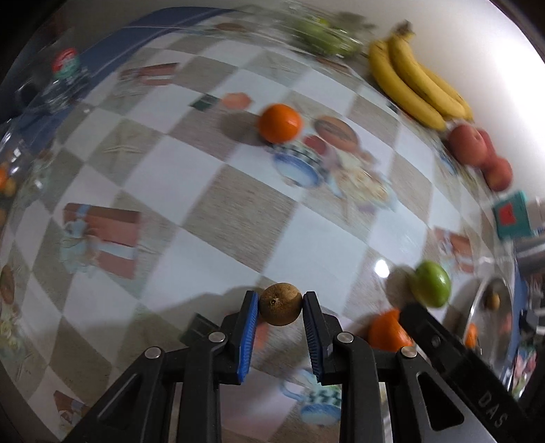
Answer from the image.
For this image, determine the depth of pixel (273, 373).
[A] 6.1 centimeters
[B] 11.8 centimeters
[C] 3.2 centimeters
[B] 11.8 centimeters
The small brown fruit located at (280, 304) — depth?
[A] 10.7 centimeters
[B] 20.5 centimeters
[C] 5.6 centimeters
[A] 10.7 centimeters
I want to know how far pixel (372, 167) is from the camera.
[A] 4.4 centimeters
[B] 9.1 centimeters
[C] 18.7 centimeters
[C] 18.7 centimeters
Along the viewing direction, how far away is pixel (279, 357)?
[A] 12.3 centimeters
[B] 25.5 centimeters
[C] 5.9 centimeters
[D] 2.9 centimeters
[A] 12.3 centimeters
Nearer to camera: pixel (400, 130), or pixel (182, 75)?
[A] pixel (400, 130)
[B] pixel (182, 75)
[B] pixel (182, 75)
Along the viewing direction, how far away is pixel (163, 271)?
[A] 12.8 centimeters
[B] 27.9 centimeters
[A] 12.8 centimeters
